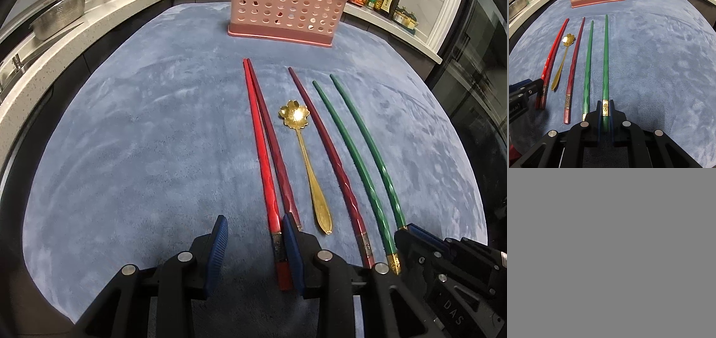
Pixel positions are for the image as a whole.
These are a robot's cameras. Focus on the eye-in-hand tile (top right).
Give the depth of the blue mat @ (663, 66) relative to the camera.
Around 138 millimeters.
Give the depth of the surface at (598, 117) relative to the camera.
Around 86 millimeters.
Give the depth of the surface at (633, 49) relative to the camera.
Around 157 millimeters.
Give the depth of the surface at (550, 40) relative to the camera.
Around 201 millimeters.
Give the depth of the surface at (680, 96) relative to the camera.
Around 117 millimeters.
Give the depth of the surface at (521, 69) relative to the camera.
Around 177 millimeters.
